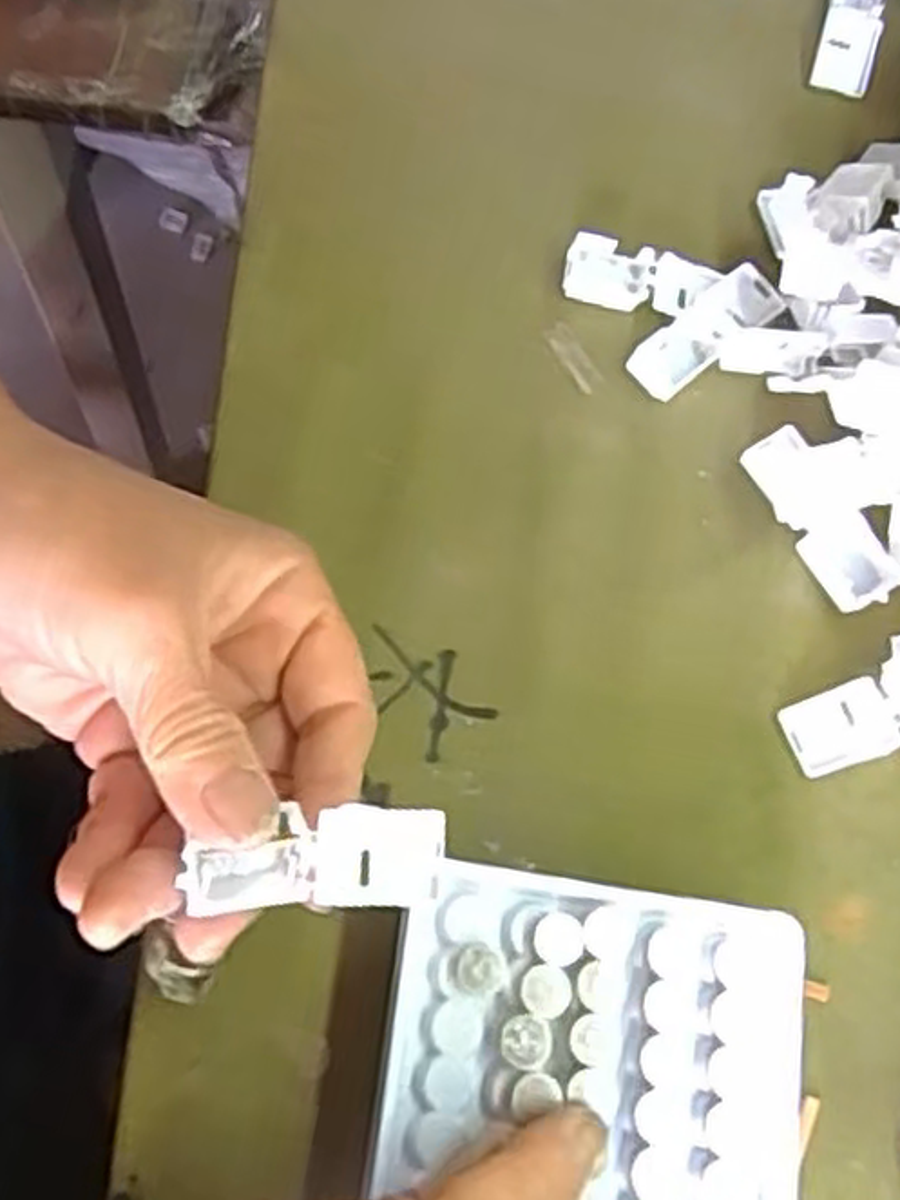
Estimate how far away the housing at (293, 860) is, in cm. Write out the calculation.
Edges: (180, 865), (445, 853)
Real size ≈ 5.7 cm
Apparent size = √((445 - 180)² + (865 - 853)²) = 265 px
Focal length ≈ 1160 px
Distance from the camera = focal length · real size / apparent size = 1160 · 5.7 / 265 = 25.0 cm
